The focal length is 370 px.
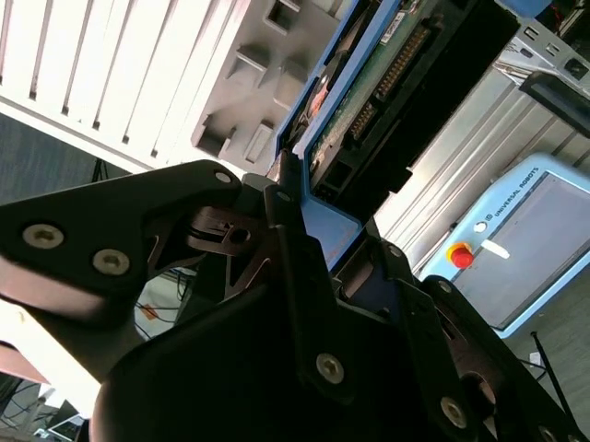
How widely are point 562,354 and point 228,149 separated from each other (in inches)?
90.07

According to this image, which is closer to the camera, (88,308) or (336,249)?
(88,308)

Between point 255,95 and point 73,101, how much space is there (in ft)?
0.77

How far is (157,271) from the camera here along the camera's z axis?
0.10 metres

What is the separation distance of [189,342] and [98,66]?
0.48 m

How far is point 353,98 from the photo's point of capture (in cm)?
13.7

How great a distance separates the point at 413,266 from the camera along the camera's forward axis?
1.952 ft

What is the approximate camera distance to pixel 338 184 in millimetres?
135

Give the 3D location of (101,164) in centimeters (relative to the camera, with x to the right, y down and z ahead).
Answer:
(-65.9, -18.7, 124.3)

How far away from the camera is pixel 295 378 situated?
0.222 ft

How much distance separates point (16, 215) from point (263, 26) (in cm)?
40.6

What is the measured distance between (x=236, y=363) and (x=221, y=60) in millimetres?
435

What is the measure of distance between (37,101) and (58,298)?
513 mm

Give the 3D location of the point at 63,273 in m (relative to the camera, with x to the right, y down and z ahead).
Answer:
(-0.040, 0.009, 0.063)

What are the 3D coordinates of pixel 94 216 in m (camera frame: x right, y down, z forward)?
(-0.042, 0.000, 0.076)

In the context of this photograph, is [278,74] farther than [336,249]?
Yes

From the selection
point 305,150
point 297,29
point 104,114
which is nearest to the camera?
point 305,150

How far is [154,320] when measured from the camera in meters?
1.60

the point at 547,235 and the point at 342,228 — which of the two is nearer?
the point at 342,228

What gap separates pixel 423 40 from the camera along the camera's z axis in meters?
0.11

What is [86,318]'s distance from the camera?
6.6 centimetres

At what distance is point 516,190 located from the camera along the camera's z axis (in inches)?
18.86

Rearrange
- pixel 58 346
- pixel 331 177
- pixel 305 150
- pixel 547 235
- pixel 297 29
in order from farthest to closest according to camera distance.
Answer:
pixel 547 235 → pixel 297 29 → pixel 305 150 → pixel 331 177 → pixel 58 346
